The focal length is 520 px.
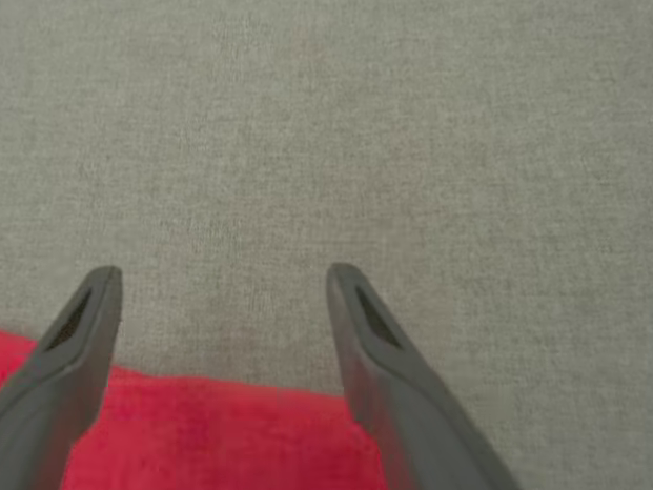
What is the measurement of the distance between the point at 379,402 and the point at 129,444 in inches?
4.46

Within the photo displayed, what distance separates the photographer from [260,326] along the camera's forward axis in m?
0.181

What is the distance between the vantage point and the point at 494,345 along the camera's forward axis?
0.177m

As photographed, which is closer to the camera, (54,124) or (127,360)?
(127,360)

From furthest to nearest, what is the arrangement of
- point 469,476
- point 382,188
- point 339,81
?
point 339,81
point 382,188
point 469,476

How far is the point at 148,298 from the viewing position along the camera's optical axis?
185mm

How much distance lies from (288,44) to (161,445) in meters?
0.171

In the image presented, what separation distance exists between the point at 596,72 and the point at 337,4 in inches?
4.36

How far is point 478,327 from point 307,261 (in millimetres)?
60

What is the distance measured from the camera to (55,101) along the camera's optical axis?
0.731 feet

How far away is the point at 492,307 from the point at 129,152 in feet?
0.497

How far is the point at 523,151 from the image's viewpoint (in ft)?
0.664

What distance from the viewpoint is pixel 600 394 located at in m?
0.173

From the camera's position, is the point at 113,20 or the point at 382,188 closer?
the point at 382,188

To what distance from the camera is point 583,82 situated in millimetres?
215

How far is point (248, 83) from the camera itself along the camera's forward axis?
8.67 inches

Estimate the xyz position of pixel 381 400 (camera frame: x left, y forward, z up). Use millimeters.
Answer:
(-8, 83, -24)

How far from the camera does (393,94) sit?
0.215 meters

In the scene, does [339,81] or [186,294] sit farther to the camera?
[339,81]

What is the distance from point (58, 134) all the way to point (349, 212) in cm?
13.5

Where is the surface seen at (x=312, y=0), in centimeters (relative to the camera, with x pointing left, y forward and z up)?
(0.6, 24.0, 11.5)

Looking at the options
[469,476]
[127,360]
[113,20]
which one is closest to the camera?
[469,476]

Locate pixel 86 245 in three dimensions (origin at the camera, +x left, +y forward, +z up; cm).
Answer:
(9.5, 19.4, 0.0)
